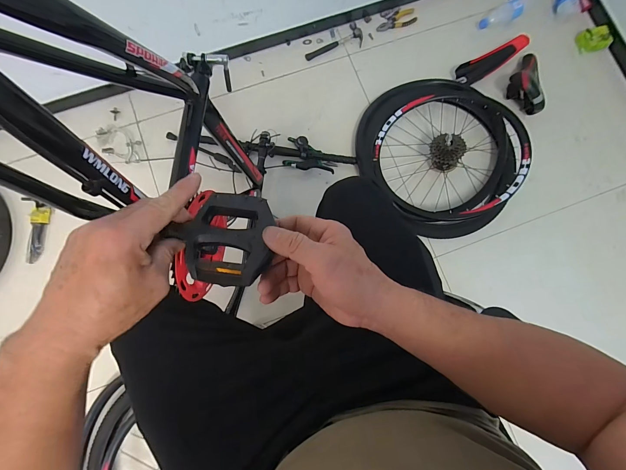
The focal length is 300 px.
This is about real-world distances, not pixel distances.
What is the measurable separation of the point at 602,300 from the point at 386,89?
107.2 cm

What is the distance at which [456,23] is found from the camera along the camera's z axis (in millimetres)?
1064

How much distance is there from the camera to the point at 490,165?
1001mm

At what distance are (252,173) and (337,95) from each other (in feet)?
1.564

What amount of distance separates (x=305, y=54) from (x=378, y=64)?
0.263 metres

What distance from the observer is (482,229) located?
3.235ft

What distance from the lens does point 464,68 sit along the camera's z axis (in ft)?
3.353

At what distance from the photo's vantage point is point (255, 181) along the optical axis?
87.1 centimetres

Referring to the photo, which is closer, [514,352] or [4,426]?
[4,426]

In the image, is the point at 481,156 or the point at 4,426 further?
the point at 481,156

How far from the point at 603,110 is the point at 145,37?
4.616 feet

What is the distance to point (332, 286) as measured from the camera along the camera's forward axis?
26.6 cm

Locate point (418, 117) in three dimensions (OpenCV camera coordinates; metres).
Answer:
(0.357, -0.396, 1.012)

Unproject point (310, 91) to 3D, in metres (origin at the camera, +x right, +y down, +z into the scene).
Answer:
(-0.008, -0.505, 1.055)

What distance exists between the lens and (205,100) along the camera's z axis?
0.487m

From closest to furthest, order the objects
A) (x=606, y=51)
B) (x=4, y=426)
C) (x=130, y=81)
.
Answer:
(x=4, y=426)
(x=130, y=81)
(x=606, y=51)

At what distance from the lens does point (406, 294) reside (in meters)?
0.272

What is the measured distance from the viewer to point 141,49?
0.247 m

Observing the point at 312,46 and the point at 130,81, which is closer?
the point at 130,81

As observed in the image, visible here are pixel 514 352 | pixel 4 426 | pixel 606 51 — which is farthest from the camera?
pixel 606 51

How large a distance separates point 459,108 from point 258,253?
962 mm

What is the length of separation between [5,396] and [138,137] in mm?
996

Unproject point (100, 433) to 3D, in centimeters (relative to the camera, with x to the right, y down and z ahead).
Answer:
(-59.5, 55.8, 84.2)
